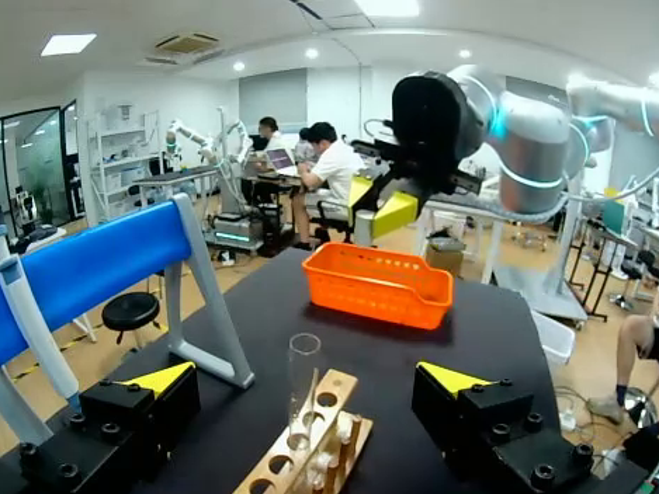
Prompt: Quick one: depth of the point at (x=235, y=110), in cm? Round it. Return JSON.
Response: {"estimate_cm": 584}

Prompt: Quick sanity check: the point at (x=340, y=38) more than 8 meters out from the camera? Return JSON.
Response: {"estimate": false}

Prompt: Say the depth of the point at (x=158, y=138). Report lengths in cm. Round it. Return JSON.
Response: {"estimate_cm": 422}

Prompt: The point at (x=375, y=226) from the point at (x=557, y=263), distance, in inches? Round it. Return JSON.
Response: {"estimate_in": 98}

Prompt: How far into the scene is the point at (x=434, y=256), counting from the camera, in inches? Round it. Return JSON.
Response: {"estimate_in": 88}

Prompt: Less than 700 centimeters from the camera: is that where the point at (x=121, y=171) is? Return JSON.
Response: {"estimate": true}

